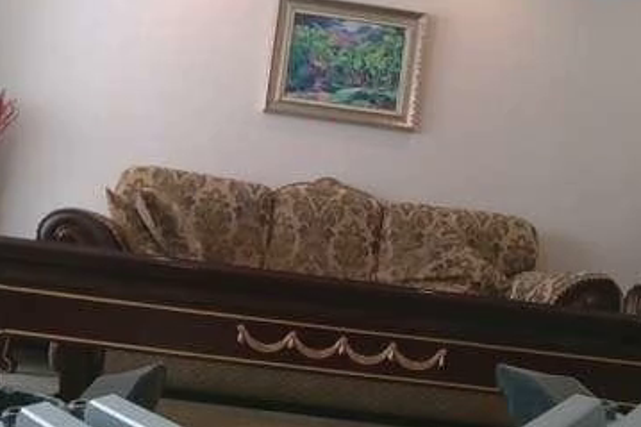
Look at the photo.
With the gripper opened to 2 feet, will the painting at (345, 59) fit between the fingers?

No

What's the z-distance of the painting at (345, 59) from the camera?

12.2 feet

